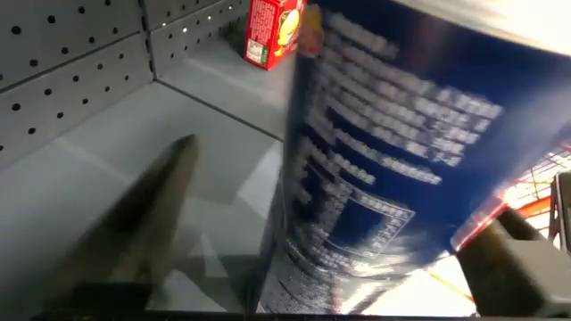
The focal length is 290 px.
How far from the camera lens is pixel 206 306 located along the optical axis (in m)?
0.182

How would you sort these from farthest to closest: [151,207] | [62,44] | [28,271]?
[62,44]
[28,271]
[151,207]

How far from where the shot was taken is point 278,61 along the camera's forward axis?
1.242ft

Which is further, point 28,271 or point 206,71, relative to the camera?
point 206,71

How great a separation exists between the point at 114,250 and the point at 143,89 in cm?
28.7

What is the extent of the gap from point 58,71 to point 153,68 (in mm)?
104

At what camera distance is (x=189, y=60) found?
0.353m

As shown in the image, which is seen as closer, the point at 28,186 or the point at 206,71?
the point at 28,186

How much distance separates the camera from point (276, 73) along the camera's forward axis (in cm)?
36.9

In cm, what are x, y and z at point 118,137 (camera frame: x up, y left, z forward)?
(2.4, 15.2, 26.4)

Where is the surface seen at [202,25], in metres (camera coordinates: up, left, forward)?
(0.174, 0.103, 0.362)

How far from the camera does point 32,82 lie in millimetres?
221

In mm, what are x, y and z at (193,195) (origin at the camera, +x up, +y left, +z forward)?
(-25, 73, 233)

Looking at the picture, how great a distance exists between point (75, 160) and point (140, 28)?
0.479ft

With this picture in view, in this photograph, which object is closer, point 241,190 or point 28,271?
point 28,271

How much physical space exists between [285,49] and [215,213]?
0.246 m

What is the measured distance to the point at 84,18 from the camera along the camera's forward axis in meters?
0.236

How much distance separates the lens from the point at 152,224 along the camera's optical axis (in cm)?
8.5

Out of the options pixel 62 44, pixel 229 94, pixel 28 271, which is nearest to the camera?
pixel 28 271

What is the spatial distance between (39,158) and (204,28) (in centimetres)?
23.5

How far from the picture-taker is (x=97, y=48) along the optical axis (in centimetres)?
25.8

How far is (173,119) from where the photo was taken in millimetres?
288

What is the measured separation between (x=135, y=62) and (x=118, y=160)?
0.119 m
